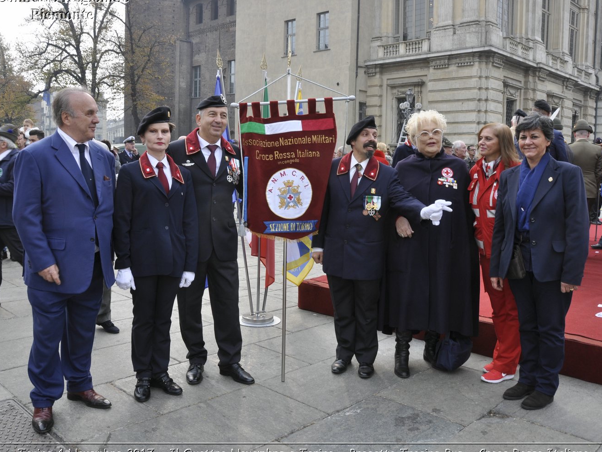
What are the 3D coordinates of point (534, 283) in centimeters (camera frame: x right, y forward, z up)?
(163, 389, -40)

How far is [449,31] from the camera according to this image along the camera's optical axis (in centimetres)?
2382

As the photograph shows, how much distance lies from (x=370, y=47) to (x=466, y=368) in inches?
971

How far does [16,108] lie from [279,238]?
32831mm

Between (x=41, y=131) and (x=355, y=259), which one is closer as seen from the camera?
(x=355, y=259)

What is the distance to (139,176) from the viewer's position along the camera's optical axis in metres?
3.91

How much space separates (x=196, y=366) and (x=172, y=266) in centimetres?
89

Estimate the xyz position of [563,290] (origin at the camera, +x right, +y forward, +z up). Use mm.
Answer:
(1751, 3710, -429)

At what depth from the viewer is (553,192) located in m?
3.77

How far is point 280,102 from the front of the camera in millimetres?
4343

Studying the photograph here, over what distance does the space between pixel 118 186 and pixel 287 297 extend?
387 cm

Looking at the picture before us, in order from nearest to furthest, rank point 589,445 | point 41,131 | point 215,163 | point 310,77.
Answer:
point 589,445 < point 215,163 < point 41,131 < point 310,77

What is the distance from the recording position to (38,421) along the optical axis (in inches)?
135

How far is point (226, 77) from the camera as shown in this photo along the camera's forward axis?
36744mm

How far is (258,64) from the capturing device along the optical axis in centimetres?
3133

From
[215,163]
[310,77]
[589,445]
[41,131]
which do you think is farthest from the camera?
[310,77]

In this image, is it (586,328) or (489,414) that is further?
(586,328)

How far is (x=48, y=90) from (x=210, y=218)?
92.4 feet

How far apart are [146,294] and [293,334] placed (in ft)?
6.64

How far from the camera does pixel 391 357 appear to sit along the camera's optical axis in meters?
4.89

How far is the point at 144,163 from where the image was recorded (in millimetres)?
3910

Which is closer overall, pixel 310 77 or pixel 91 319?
pixel 91 319

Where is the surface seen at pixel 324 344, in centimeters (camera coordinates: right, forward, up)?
(22, 529, -112)
